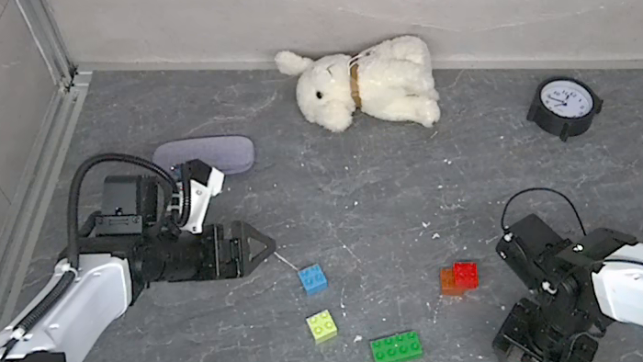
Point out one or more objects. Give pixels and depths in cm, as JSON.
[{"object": "black round clock", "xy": [563, 107], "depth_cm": 113.6}, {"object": "white plush dog toy", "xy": [391, 75], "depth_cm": 107.7}, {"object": "lime lego brick", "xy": [322, 325], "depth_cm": 90.1}]
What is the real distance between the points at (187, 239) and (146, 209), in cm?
7.1
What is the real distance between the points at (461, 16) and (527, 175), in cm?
30.4
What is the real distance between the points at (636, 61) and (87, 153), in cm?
99.5
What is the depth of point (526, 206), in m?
1.04
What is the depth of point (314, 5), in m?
1.17
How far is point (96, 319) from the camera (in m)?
0.58
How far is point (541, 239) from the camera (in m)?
0.74
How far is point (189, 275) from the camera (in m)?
0.79
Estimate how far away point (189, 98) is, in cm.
118.9
